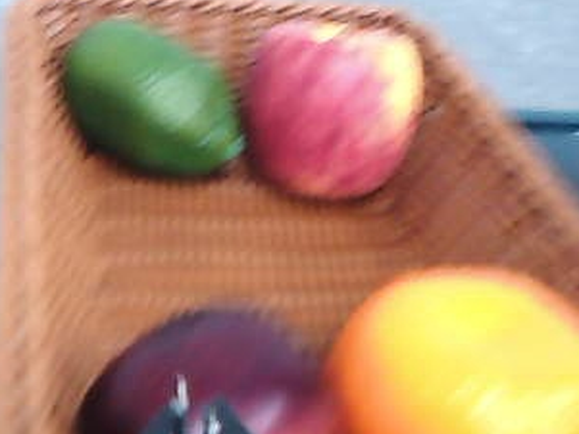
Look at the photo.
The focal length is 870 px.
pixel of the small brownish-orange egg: not visible
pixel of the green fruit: (154,98)
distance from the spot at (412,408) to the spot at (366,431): 15 mm
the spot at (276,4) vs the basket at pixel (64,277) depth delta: 142 mm
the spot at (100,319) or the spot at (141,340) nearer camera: the spot at (141,340)
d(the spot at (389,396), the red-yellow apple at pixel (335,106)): 138 mm
